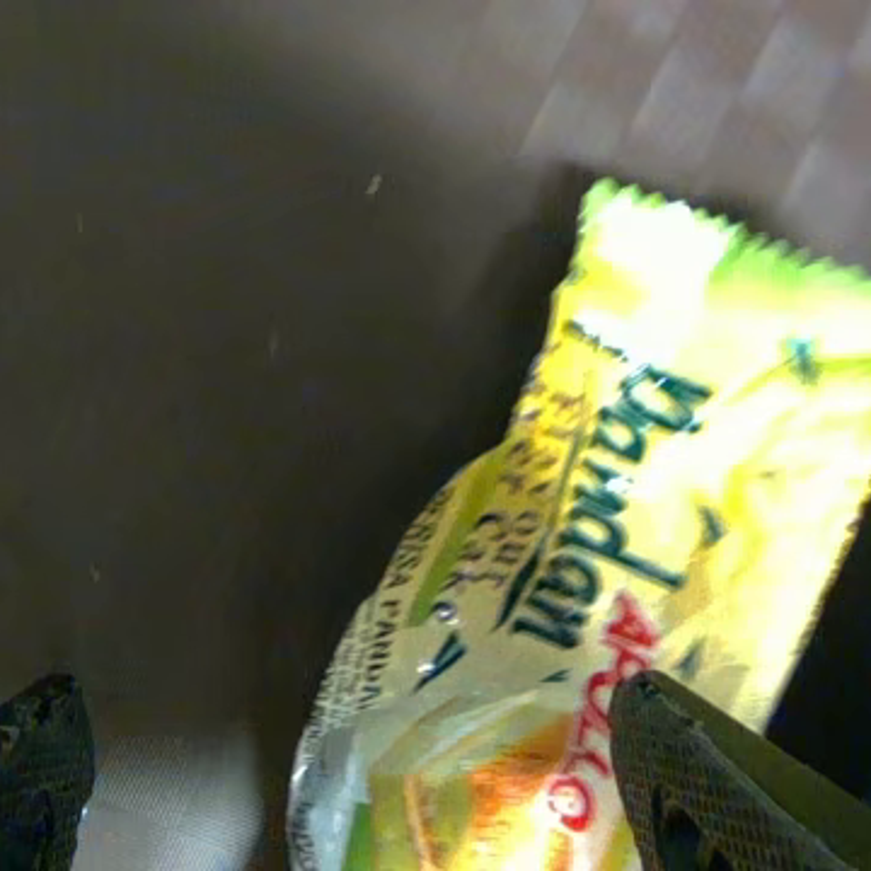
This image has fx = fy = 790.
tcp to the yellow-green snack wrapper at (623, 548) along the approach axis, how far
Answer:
0.3 inches from the fingertips.
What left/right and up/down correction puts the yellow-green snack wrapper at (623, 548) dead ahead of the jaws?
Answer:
Needs 1.4 inches right and 0.7 inches up to point at the yellow-green snack wrapper at (623, 548).
